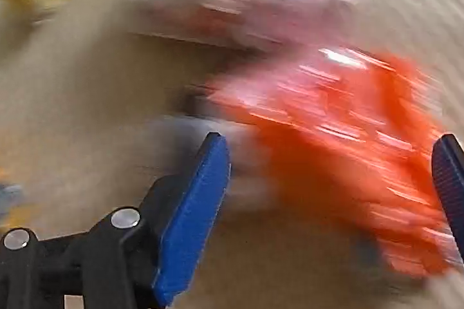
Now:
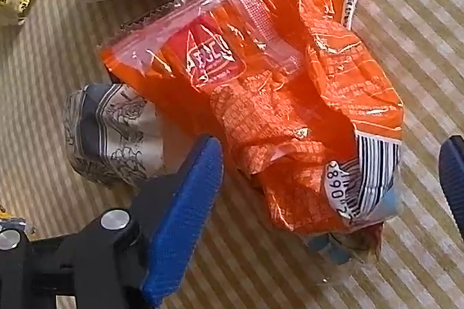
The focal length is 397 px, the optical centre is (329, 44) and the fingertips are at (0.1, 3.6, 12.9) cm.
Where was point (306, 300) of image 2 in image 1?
out of view
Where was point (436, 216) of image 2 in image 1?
[447, 282]
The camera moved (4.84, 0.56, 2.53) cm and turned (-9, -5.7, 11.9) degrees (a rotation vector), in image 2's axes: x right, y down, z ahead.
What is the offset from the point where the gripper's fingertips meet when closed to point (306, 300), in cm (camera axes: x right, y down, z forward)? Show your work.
In image 1: out of view, so can't triangulate
Depth ≈ 14.2 cm
Right of the camera ≈ -1.0 cm
Down from the camera ≈ 10.8 cm
Offset = (right, down, depth) - fingertips = (-1.0, 10.8, 14.2) - (0.1, 3.6, 12.9) = (-1.1, 7.2, 1.3) cm
Between the fingers? no
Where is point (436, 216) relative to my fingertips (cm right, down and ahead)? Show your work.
In image 1: (447, 282)
Lens distortion: too large to triangulate
Depth ≈ 14.2 cm
Right of the camera ≈ 4.2 cm
Down from the camera ≈ 6.8 cm
Offset = (right, down, depth) - fingertips = (4.2, 6.8, 14.2) - (0.1, 3.6, 12.9) = (4.1, 3.2, 1.3) cm
Between the fingers? no
